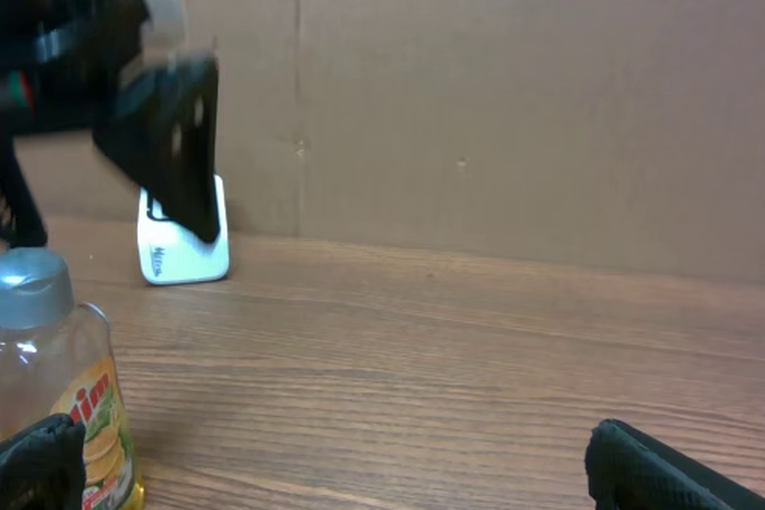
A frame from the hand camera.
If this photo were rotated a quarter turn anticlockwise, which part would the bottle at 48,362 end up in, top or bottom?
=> bottom
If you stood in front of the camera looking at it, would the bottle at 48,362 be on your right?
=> yes
